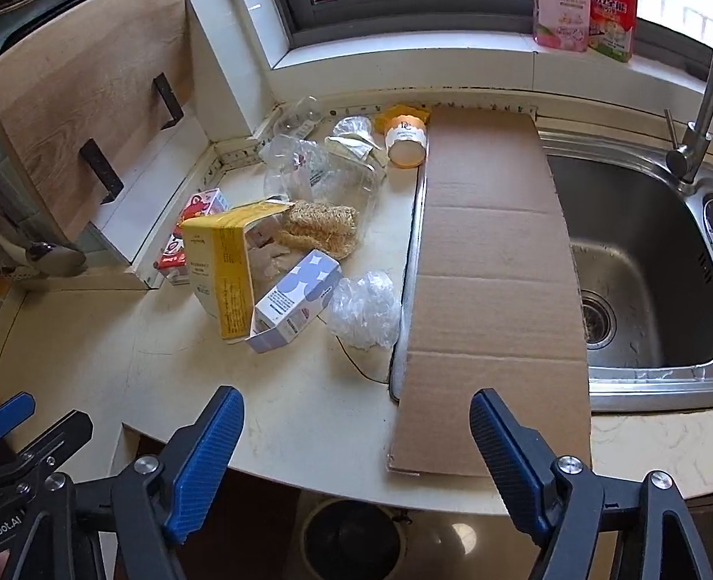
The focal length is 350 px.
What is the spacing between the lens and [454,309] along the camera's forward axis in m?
0.322

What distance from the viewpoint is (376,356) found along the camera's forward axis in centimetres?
32.2

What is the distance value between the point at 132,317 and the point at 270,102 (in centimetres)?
43.1

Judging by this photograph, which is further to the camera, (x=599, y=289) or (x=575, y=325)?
(x=599, y=289)

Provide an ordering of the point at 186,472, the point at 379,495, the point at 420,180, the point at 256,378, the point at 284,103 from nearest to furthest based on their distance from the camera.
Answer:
the point at 186,472 → the point at 379,495 → the point at 256,378 → the point at 420,180 → the point at 284,103

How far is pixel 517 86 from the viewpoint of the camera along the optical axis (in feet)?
1.534

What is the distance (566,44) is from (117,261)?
764 millimetres

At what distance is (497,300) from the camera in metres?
0.318

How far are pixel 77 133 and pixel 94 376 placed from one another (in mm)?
315

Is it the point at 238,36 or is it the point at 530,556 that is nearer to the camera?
the point at 238,36

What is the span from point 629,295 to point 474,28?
1.805 feet

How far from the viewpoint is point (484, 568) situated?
69.8 centimetres

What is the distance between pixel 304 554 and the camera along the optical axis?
66.0cm

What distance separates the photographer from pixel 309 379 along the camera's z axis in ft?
1.055

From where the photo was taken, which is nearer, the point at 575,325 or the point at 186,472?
the point at 186,472

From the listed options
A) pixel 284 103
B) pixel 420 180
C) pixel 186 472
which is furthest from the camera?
pixel 284 103

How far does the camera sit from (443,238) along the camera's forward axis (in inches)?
14.61

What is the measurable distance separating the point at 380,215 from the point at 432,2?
458 millimetres

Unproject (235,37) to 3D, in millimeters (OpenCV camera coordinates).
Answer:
(-189, -402, 435)

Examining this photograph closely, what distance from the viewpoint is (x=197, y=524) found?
66mm

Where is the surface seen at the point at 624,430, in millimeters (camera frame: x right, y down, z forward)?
(238, 120, 229)

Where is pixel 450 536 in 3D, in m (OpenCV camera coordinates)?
(0.259, 0.665, 0.774)

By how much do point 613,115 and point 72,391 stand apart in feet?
3.138
